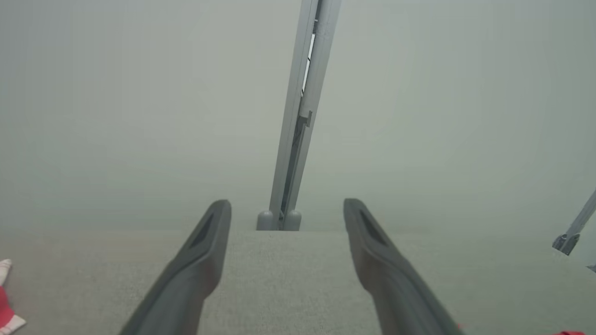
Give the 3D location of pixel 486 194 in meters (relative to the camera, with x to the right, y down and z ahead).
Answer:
(0.558, 0.081, 0.839)

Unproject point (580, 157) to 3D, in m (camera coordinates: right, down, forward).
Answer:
(0.849, -0.033, 0.842)

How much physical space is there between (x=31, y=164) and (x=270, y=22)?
56.8 centimetres

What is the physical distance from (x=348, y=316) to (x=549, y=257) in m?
0.48

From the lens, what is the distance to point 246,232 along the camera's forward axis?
429 millimetres

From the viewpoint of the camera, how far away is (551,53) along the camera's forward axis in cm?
69.1

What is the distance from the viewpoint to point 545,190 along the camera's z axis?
0.87 metres

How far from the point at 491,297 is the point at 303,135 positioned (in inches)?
18.21

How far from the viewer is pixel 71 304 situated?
0.828 ft

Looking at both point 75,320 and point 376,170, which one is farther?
point 376,170

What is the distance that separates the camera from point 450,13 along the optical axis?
614 millimetres

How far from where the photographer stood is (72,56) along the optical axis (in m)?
0.51

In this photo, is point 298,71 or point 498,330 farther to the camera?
point 298,71

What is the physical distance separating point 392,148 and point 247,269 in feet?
1.69

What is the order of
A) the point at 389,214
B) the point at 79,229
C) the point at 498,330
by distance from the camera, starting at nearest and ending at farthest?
the point at 498,330 → the point at 79,229 → the point at 389,214

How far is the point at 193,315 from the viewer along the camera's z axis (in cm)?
6.9

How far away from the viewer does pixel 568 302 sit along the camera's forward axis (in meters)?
0.39

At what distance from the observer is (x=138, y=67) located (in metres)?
0.54

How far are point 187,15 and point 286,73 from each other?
207 mm

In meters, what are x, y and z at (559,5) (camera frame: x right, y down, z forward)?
(0.590, -0.367, 0.645)

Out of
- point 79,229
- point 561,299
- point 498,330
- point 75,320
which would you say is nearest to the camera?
point 75,320

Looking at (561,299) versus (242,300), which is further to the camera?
(561,299)

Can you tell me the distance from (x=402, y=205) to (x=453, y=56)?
390 millimetres
